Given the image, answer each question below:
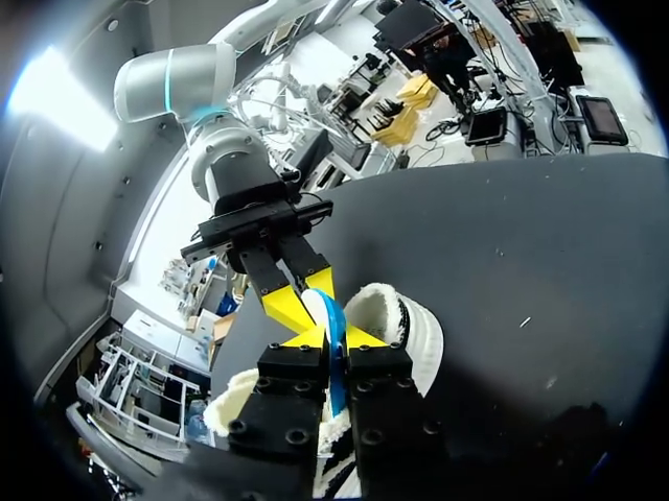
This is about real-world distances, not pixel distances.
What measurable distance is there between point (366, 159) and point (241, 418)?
1773mm

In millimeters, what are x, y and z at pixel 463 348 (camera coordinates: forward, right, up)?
(116, 83, -68)

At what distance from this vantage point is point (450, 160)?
1354mm

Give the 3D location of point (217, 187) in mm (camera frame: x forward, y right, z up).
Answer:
(162, -100, 49)

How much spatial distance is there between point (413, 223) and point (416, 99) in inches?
100.98

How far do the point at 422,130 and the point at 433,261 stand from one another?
214.1 cm

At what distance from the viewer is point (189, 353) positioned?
297.8 centimetres

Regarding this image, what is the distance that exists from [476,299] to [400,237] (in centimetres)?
11.1

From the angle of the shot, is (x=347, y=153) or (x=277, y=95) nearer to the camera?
(x=277, y=95)

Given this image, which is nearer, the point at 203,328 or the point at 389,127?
the point at 389,127

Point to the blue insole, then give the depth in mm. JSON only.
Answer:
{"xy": [335, 318], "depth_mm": 105}

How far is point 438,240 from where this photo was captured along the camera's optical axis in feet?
0.599

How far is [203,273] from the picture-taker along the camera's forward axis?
4109 mm

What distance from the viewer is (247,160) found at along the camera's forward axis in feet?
0.636

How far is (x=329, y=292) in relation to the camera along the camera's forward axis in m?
0.141

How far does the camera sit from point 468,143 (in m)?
0.752

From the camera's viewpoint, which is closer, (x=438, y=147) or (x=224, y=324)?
(x=224, y=324)

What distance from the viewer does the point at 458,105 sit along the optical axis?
4.124ft
